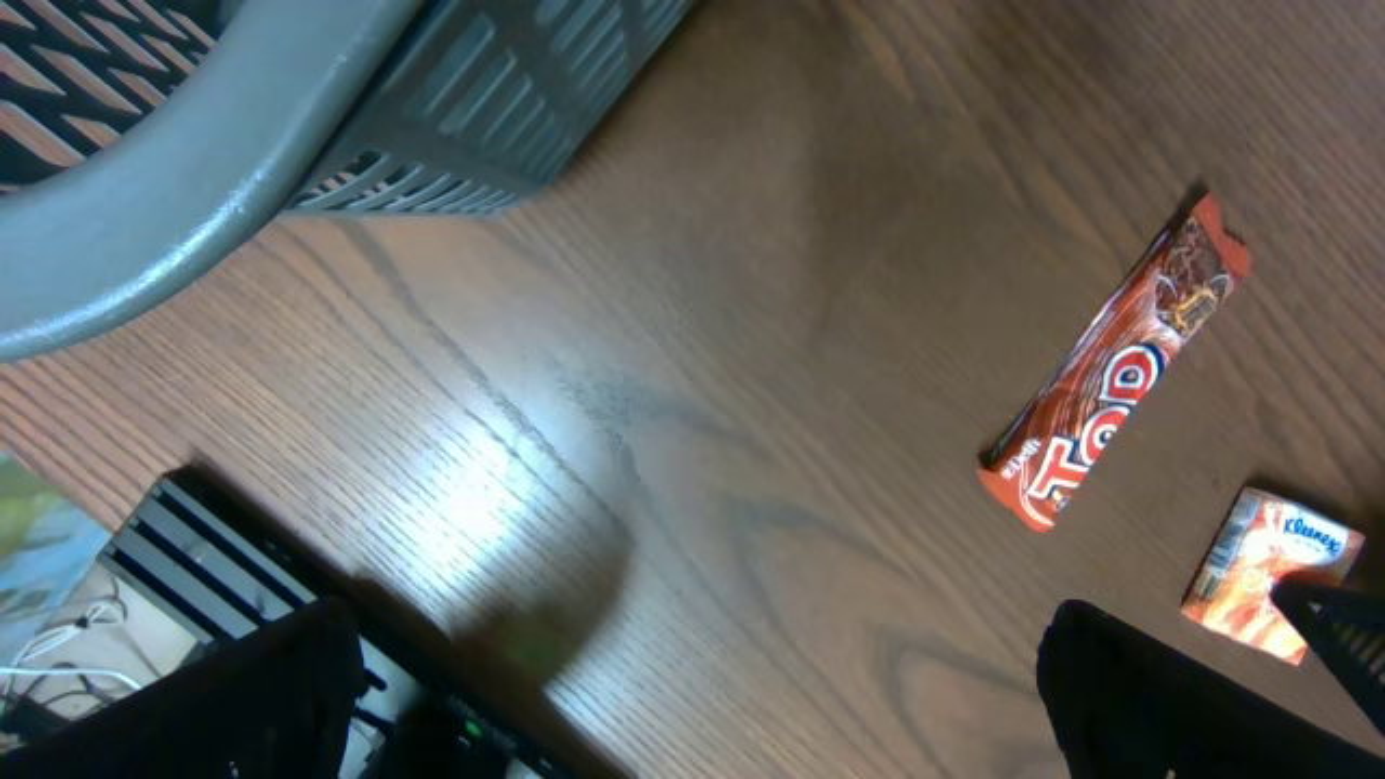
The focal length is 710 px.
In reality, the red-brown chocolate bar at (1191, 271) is 4 centimeters wide.
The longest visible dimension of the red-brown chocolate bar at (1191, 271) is 18 centimeters.
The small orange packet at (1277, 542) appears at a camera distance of 36 centimeters.
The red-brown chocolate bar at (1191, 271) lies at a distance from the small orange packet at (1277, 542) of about 15 centimeters.
